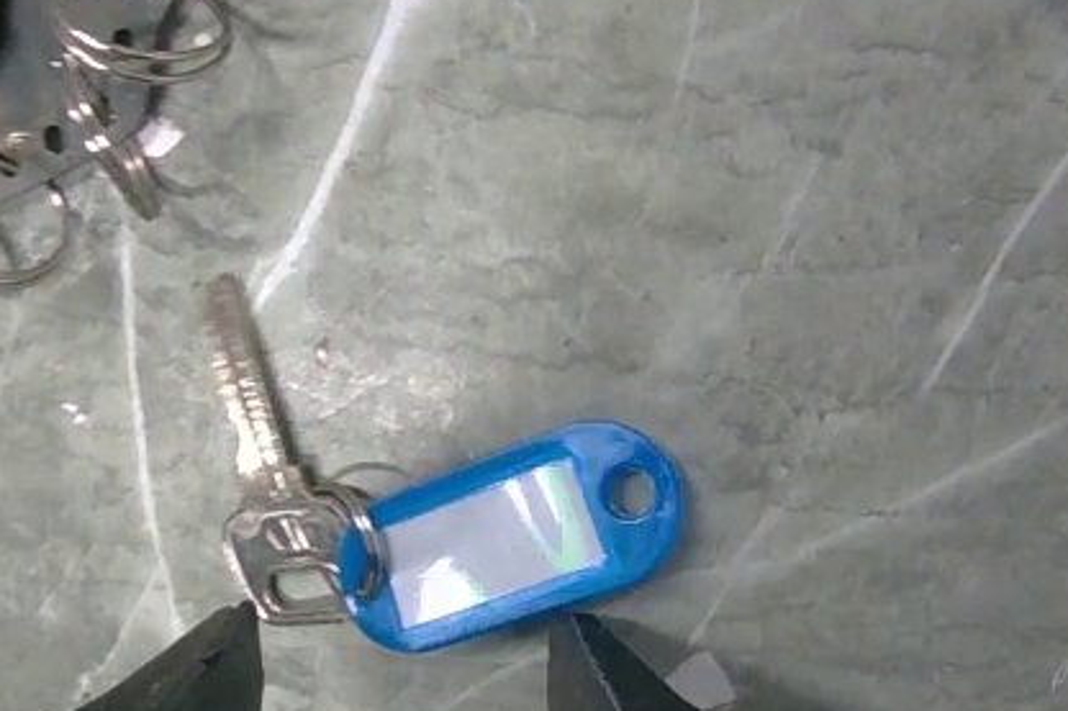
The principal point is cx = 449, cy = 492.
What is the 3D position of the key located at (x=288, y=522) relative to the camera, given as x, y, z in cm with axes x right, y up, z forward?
[-2.4, -0.4, 16.5]
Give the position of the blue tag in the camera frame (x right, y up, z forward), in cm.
[1.1, -0.6, 14.6]
